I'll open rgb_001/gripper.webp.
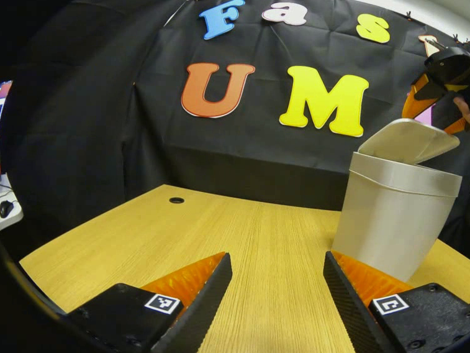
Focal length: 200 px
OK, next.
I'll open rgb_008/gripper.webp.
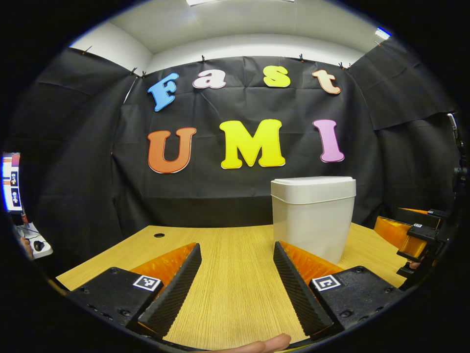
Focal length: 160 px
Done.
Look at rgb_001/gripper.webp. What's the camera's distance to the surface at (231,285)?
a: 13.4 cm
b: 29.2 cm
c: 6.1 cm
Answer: b
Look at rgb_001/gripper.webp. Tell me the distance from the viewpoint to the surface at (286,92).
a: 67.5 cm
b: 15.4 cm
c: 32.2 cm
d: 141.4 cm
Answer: a
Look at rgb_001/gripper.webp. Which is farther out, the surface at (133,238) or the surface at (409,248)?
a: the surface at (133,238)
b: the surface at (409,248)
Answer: a
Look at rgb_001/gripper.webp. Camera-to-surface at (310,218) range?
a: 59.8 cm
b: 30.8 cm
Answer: a
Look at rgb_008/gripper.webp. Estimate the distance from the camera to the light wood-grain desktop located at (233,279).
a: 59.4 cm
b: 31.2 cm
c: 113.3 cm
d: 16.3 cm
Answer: b
